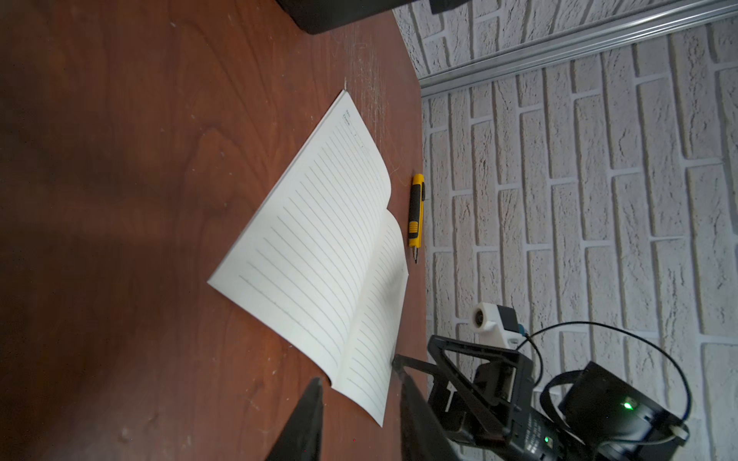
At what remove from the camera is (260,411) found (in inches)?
5.63

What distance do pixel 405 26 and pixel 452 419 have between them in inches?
22.98

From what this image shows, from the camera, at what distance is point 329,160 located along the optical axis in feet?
0.688

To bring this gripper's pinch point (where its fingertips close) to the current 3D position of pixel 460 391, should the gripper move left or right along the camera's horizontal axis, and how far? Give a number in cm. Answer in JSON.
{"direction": "right", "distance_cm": 8.2}

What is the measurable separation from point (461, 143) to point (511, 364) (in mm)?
482

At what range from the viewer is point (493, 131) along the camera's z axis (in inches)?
22.21

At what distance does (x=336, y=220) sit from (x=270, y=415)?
5.17 inches

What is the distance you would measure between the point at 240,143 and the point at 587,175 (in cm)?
60.6

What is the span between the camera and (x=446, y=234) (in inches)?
23.15

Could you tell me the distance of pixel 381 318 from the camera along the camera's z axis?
0.302 meters

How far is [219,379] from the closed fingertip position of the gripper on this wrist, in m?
0.074

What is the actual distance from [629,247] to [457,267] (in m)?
0.289

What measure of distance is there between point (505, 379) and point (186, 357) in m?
0.238

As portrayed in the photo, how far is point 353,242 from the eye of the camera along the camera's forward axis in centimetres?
23.9

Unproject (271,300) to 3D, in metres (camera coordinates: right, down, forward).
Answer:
(-0.053, 0.034, 0.150)

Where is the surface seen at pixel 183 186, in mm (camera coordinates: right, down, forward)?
(-77, -21, 110)

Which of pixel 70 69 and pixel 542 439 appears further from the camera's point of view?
pixel 542 439

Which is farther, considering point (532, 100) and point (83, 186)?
point (532, 100)

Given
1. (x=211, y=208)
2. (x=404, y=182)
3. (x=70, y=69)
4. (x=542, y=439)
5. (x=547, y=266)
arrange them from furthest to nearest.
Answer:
(x=547, y=266), (x=404, y=182), (x=542, y=439), (x=211, y=208), (x=70, y=69)

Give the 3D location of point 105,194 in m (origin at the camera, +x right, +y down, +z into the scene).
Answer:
(-0.087, -0.014, 0.088)

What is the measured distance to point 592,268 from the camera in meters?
0.475

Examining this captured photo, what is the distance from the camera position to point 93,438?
0.083 meters

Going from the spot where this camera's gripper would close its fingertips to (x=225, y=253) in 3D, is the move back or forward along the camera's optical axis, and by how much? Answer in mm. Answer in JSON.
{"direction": "forward", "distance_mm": 32}

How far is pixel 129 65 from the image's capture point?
0.095 meters

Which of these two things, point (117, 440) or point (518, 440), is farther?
point (518, 440)

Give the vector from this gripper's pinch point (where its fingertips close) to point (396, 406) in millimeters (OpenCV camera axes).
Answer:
(45, 163, 254)

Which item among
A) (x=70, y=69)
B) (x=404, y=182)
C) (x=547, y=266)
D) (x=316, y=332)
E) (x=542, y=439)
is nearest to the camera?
(x=70, y=69)
